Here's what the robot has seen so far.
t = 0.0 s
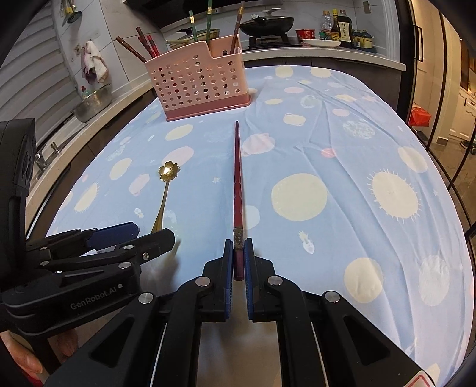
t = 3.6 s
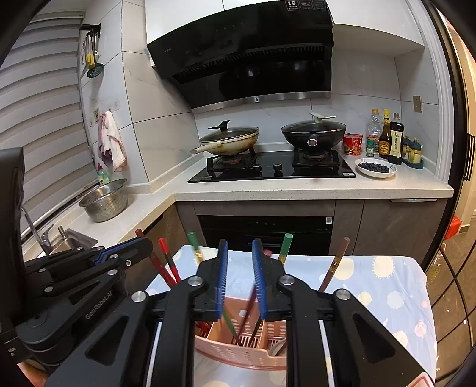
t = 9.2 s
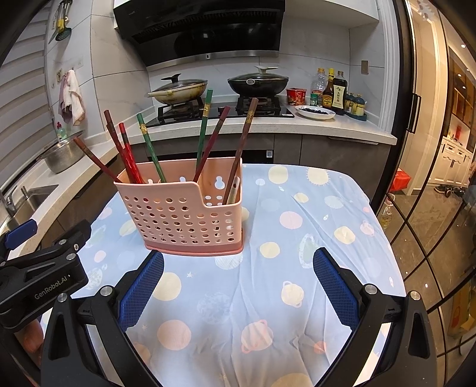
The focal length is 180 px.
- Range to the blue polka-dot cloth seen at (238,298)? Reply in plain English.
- About 9.3 inches.
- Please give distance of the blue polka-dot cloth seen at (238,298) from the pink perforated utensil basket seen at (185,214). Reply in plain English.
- roughly 5.5 inches
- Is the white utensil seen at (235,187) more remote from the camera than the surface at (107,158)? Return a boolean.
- false
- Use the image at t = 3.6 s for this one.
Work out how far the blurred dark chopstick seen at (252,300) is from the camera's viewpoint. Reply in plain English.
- 8.0 inches or so.
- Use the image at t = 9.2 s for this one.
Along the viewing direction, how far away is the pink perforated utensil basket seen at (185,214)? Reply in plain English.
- I'd say 9.6 inches.
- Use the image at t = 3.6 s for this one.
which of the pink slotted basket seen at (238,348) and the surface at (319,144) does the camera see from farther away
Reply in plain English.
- The surface at (319,144) is deeper.
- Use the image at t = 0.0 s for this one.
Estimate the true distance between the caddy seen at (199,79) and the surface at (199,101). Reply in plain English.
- About 1.8 inches.
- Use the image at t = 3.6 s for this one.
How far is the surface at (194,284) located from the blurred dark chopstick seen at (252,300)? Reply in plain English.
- Looks like 6.1 inches.
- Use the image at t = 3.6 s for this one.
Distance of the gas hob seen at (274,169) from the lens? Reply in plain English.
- Looks like 30.4 inches.
